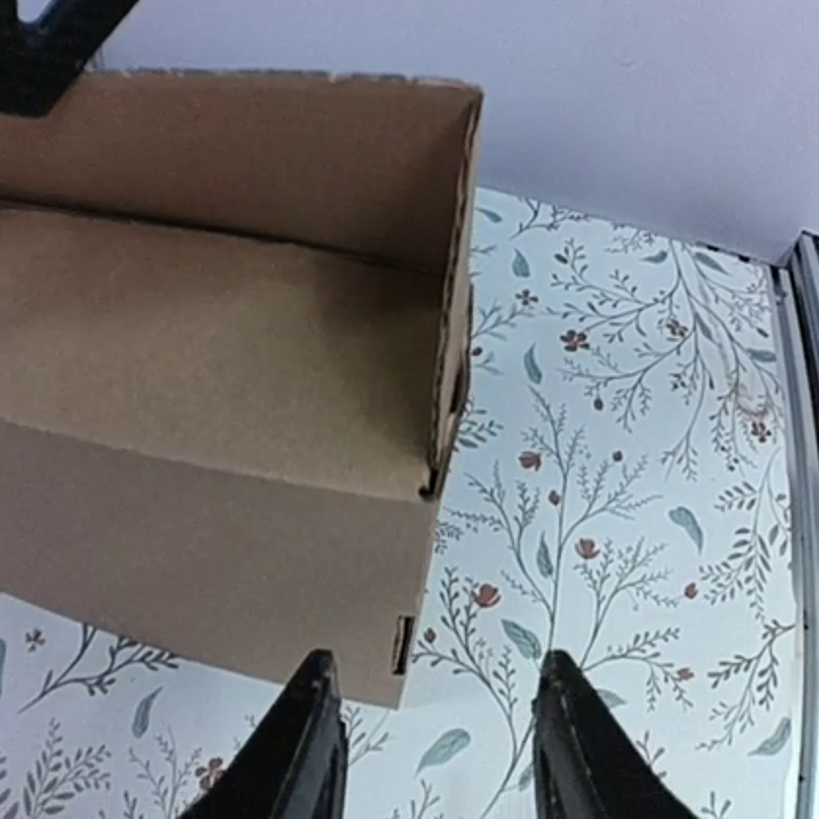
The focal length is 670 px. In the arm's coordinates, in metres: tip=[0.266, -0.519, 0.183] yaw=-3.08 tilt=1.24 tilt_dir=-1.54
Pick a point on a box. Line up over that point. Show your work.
Box: at (145, 331)
Where the gripper would land: (393, 803)
Error right in the picture ≈ -0.062 m
Error up in the picture ≈ 0.065 m
Picture right, in the arm's axes = (cos(yaw), sin(yaw)) = (cos(-3.08), sin(-3.08)) = (-0.998, -0.062)
Picture up, in the arm's axes = (-sin(yaw), cos(yaw)) = (0.062, -0.998)
Move = error right × picture right + error up × picture up = -0.062 × (-0.998, -0.062) + 0.065 × (0.062, -0.998) = (0.066, -0.061) m
New position = tip + move = (0.266, -0.519) + (0.066, -0.061) = (0.332, -0.580) m
Length of the move = √(0.066² + (-0.061)²) = 0.090 m
Lined up before moving (within 0.02 m)? 0.090 ≥ 0.02, so no
